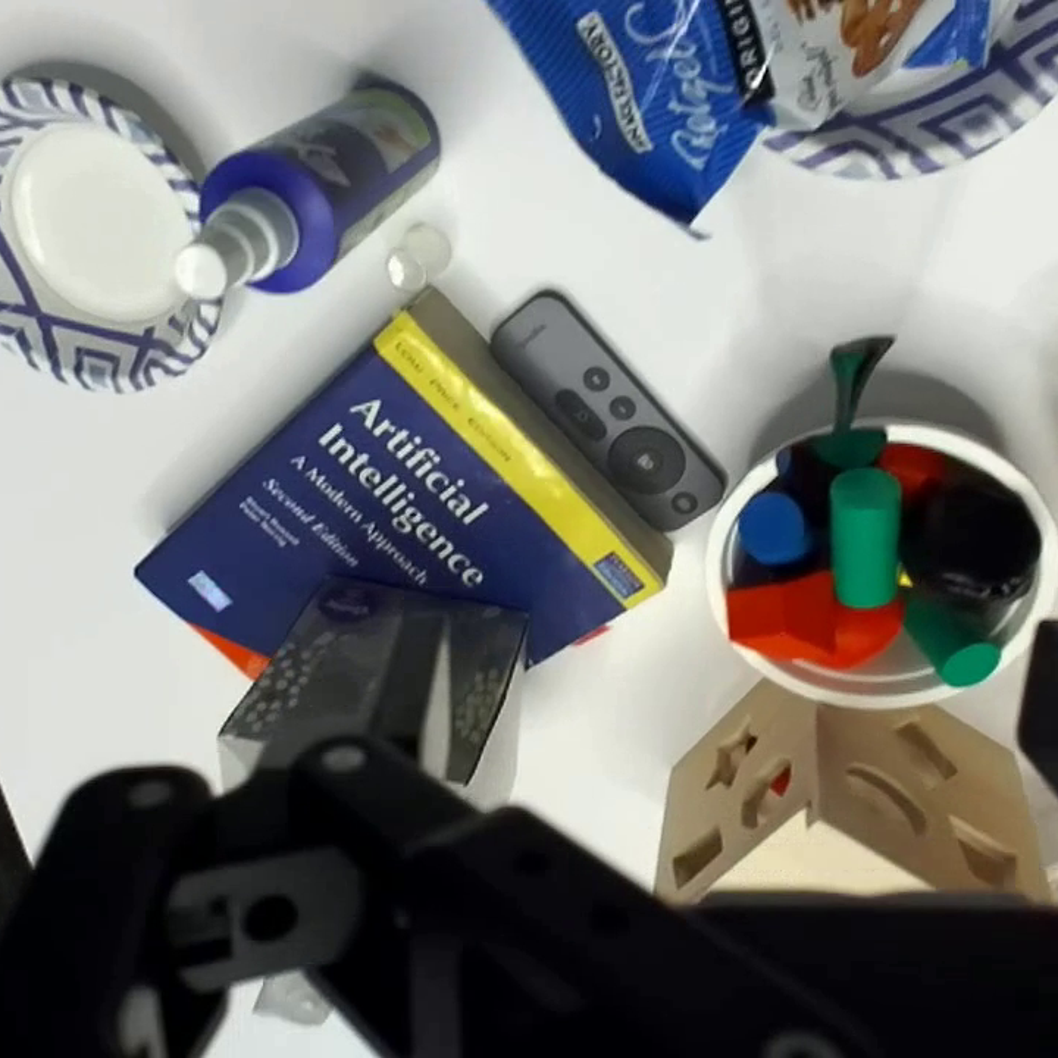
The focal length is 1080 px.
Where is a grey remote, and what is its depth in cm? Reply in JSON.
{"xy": [610, 413], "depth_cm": 53.0}
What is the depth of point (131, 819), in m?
0.103
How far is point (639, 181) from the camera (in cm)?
40.4
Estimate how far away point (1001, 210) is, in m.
0.452
